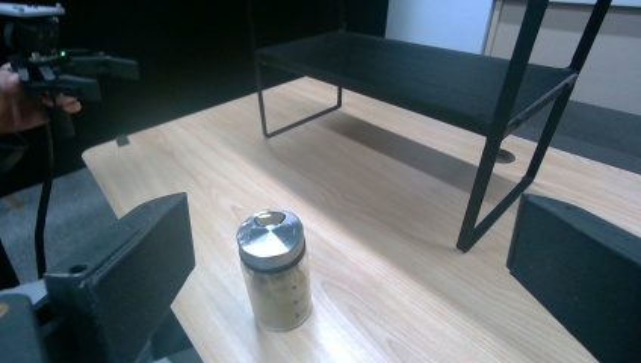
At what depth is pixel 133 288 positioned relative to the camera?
0.216 feet

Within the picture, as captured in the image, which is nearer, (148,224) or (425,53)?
(148,224)

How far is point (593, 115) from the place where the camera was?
1.409 m

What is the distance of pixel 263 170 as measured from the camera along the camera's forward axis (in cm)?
68.6

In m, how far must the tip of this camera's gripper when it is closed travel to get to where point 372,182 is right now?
0.526

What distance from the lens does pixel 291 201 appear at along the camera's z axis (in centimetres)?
59.4

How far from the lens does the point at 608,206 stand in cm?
53.3

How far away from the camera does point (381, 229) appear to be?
52.2cm

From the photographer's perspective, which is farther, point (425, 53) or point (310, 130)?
point (310, 130)

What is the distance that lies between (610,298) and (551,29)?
174.2 cm

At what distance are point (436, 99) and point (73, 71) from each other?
584mm

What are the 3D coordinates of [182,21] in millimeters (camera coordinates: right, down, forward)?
(-475, -549, 1125)

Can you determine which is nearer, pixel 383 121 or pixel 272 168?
pixel 272 168

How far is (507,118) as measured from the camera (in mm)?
348

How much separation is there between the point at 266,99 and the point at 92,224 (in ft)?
3.139

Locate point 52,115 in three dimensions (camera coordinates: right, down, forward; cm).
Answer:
(-43.7, -10.7, 53.3)

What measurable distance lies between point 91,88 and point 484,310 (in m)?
0.633

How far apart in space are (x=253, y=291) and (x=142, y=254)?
0.303 meters

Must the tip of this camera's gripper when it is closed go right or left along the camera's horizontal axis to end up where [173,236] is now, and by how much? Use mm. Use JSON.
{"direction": "left", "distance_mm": 45}

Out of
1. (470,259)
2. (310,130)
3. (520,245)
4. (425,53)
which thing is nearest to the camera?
(520,245)

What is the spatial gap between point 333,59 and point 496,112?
32.8cm

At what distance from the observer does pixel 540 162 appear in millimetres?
599

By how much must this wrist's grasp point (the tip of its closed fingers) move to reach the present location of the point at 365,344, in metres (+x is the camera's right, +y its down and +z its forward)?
(0.042, 0.176, 0.255)

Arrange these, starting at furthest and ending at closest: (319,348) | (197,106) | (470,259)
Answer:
(197,106)
(470,259)
(319,348)

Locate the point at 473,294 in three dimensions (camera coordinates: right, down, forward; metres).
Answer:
(0.195, 0.143, 0.413)

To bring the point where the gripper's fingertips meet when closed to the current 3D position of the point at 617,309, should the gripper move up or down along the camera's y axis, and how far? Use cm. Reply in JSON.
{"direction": "down", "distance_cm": 1.8}

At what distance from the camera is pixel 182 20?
1.123 meters
